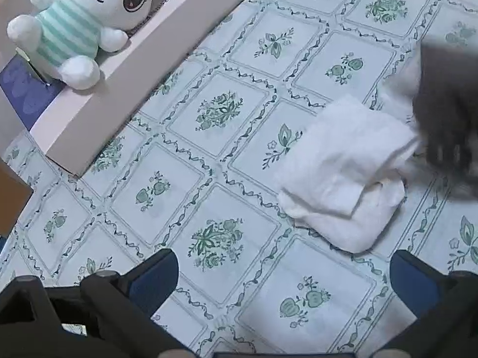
1. Where along the depth axis is the long white box, counting from the camera? [metres] Just the number.
0.386
2. Tell me the width of the folded white towel in the real world. [metres] Just the number.
0.088
3. Need depth of the folded white towel from the camera. [metres] Just the number.
0.248
4. I want to know how far the green-patterned tablecloth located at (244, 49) is from the camera. [metres] Just the number.
0.386
